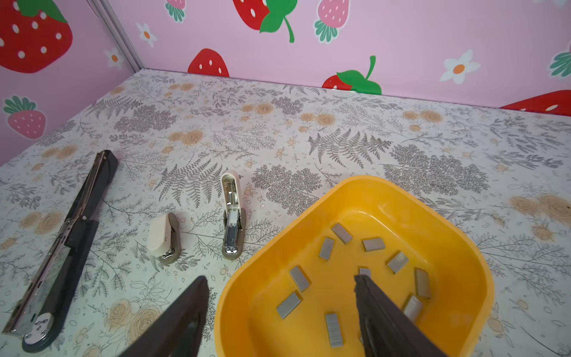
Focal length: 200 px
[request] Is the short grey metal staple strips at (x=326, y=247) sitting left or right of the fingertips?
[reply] It's right for the short grey metal staple strips at (x=326, y=247).
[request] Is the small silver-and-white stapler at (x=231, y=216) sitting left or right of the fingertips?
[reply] It's left for the small silver-and-white stapler at (x=231, y=216).
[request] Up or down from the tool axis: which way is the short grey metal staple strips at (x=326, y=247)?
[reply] In the end effector's frame, pointing straight at the short grey metal staple strips at (x=326, y=247) requires the gripper to move down.
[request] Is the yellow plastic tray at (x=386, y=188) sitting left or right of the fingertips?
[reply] It's right for the yellow plastic tray at (x=386, y=188).
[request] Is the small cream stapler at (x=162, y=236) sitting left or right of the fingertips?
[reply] It's left for the small cream stapler at (x=162, y=236).
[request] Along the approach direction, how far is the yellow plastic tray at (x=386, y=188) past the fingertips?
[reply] 0.153 m or so.
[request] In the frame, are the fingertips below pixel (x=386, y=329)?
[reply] Nope.
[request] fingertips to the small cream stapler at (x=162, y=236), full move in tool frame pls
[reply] The fingertips will meet the small cream stapler at (x=162, y=236) after a gripper-frame move of 0.153 m left, 0.098 m down and 0.137 m forward.
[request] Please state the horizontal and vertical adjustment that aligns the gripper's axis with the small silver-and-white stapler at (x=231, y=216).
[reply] To center the small silver-and-white stapler at (x=231, y=216) on the tool axis, the gripper moves 0.070 m left and 0.093 m down.
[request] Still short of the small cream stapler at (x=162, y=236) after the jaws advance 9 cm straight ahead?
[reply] Yep
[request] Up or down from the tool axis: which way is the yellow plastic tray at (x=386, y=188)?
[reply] For pointing at the yellow plastic tray at (x=386, y=188), the required vertical shift in gripper coordinates is down.
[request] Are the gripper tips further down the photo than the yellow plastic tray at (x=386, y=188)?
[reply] Yep.
